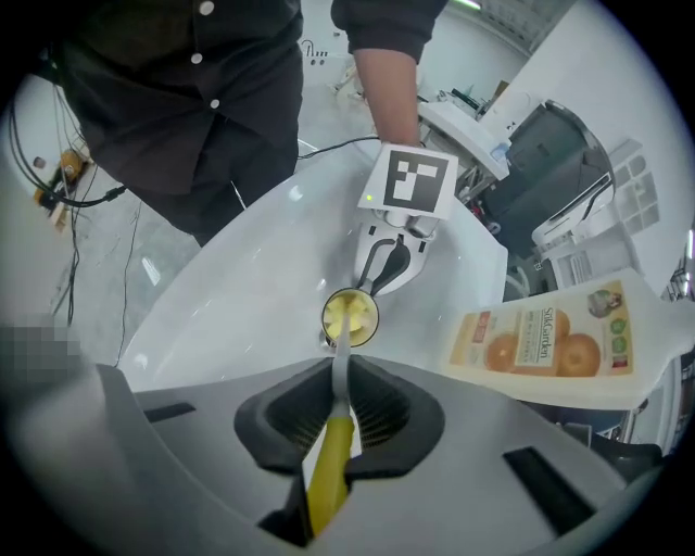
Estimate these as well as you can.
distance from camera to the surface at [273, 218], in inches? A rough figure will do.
8 in
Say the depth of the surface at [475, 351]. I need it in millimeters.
144 mm
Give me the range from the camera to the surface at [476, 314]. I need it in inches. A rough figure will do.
7 in
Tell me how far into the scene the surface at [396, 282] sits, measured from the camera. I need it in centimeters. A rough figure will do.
23 cm
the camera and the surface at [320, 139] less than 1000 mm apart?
Nope
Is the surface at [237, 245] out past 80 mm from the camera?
Yep
